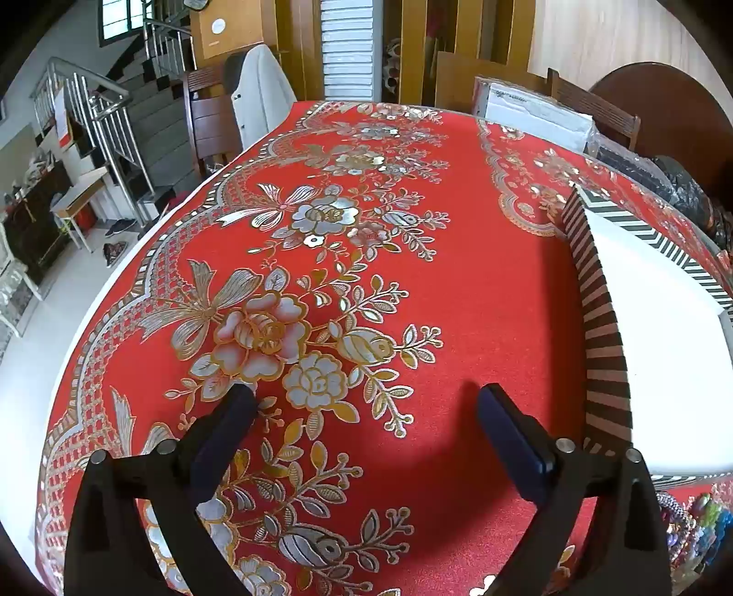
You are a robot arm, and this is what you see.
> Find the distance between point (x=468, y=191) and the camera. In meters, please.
About 0.222 meters
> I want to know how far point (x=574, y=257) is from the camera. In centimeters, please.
About 16.7 centimeters
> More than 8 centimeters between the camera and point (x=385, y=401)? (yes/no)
Yes
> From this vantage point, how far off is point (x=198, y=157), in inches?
About 34.7 inches
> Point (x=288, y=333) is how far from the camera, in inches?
About 5.4 inches
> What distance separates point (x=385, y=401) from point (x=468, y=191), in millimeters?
About 195 millimeters
